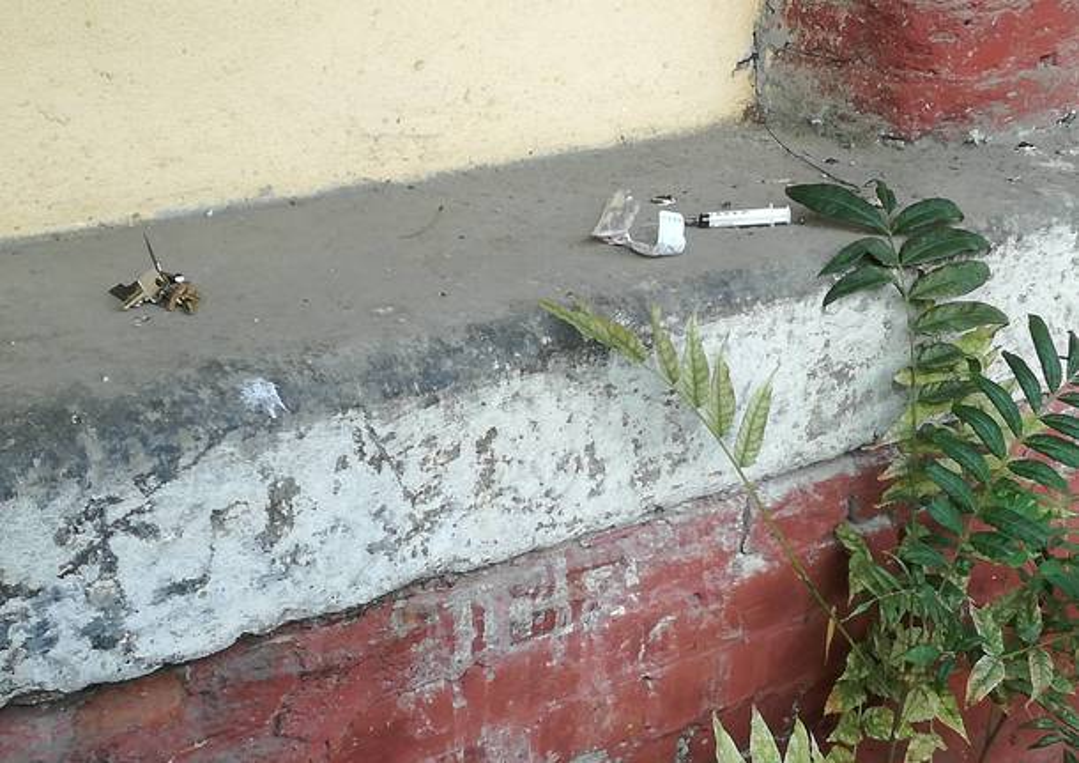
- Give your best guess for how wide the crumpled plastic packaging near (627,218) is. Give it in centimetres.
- 4.5 centimetres.
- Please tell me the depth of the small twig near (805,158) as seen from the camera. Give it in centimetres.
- 206.4 centimetres.
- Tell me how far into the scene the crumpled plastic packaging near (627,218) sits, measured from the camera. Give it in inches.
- 72.4 inches.
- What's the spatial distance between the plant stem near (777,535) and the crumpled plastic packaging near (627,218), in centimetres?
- 33.0 centimetres.
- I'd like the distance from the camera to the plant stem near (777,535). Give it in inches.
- 70.7 inches.
